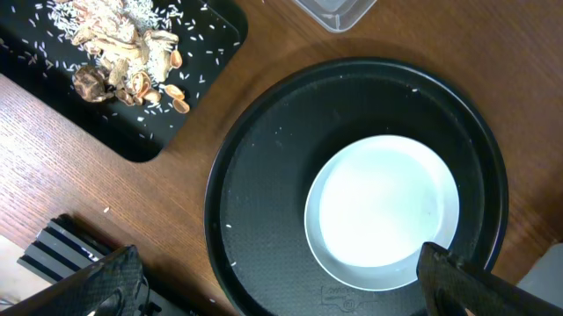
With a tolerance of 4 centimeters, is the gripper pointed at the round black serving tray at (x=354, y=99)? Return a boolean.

false

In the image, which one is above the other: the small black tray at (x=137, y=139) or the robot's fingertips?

the small black tray at (x=137, y=139)

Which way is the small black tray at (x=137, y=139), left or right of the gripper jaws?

left

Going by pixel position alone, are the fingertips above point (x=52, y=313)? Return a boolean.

true

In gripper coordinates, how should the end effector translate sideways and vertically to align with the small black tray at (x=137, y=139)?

16.1 centimeters to the left; 4.7 centimeters down

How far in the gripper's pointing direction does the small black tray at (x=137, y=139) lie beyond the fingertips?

around 22.2 centimeters

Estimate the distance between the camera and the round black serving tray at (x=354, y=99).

around 33.3 centimeters

